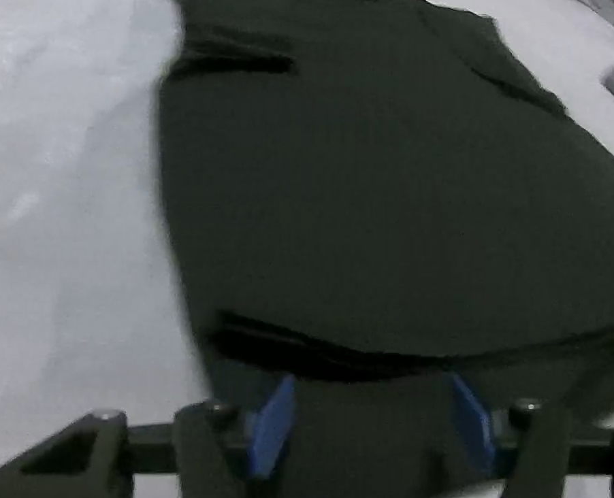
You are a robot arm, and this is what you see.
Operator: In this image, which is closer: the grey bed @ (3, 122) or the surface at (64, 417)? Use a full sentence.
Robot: Of the grey bed @ (3, 122) and the surface at (64, 417), the one in front from the camera's view is the surface at (64, 417).
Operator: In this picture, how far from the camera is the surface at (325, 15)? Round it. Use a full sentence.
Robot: The picture puts the surface at (325, 15) at a depth of 44cm.
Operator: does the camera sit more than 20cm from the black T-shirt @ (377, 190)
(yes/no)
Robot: yes
